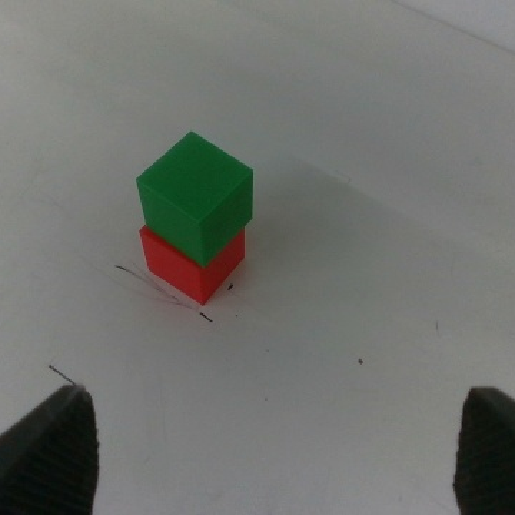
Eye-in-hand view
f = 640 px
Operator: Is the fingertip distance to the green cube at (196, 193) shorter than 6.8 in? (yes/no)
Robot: no
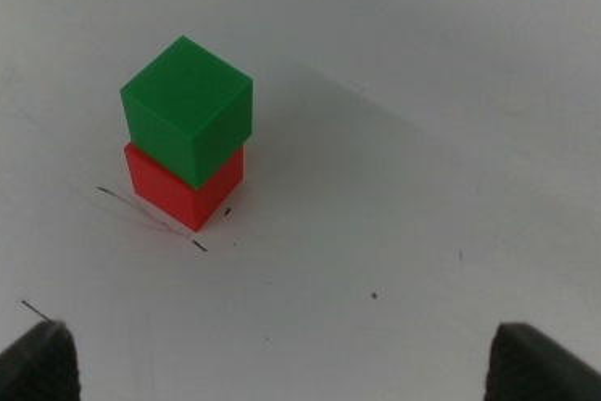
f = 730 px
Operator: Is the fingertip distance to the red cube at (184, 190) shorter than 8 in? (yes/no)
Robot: no
